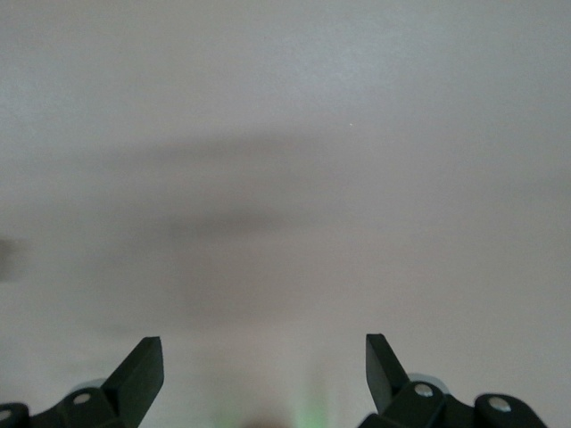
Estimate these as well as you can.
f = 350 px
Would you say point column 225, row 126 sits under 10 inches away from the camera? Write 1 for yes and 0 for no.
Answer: 0
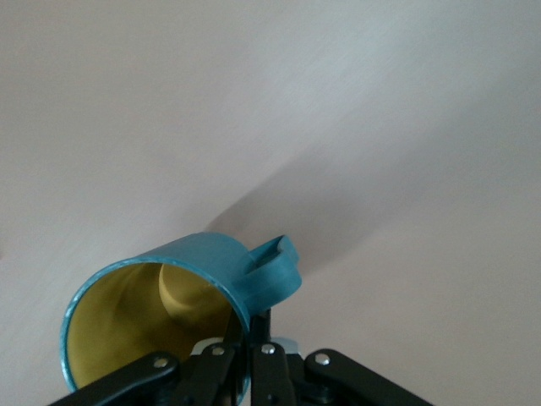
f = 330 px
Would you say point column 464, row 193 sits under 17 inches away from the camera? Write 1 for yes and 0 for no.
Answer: 1
